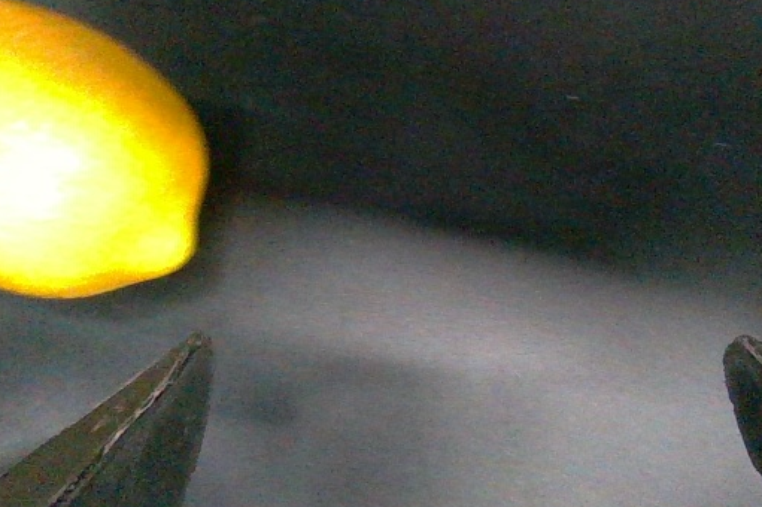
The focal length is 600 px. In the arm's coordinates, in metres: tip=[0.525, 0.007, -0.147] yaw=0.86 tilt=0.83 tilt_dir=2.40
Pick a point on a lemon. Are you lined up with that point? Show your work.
Lemon: pixel (58, 149)
Where the gripper would land if lowered vertically: (430, 380)
Offset right in the picture ≈ -0.087 m
Offset up in the picture ≈ 0.045 m
Picture right, in the arm's axes = (cos(yaw), sin(yaw)) = (cos(0.86), sin(0.86)) = (0.652, 0.758)
Picture up, in the arm's axes = (-sin(yaw), cos(yaw)) = (-0.758, 0.652)
Move = offset right × picture right + offset up × picture up = -0.087 × (0.652, 0.758) + 0.045 × (-0.758, 0.652) = (-0.091, -0.037) m
Goal = tip + move = (0.525, 0.007) + (-0.091, -0.037) = (0.434, -0.030) m
Length of the move = √((-0.091)² + (-0.037)²) = 0.098 m
Lined up (within 0.02 m)? 0.098 ≥ 0.02, so no
